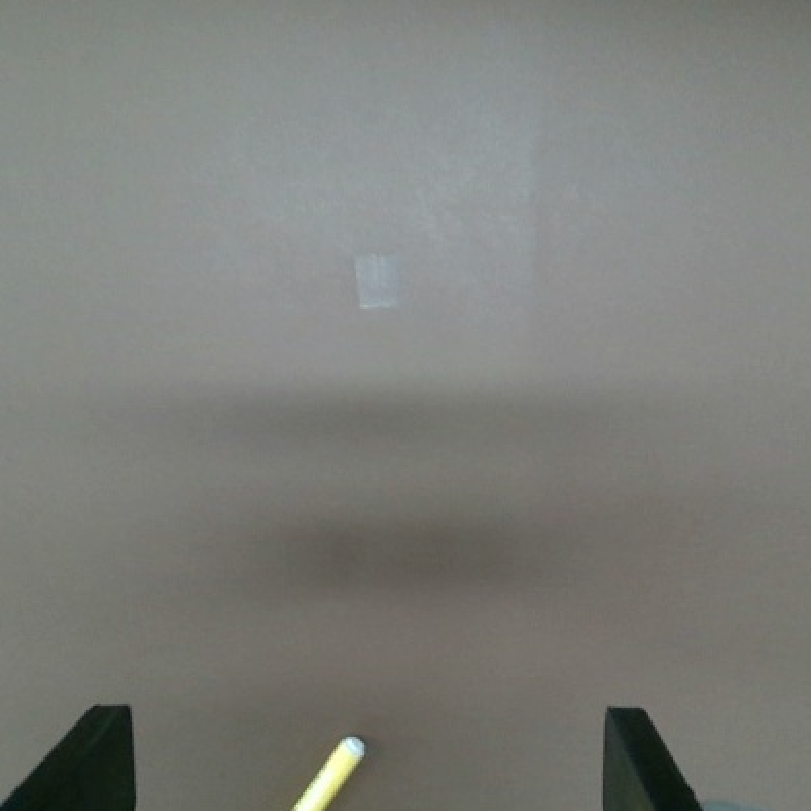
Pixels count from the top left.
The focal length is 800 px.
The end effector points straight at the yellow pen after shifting 3.8cm to the left and 18.3cm down.
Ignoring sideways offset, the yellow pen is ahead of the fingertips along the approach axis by 33.6cm.
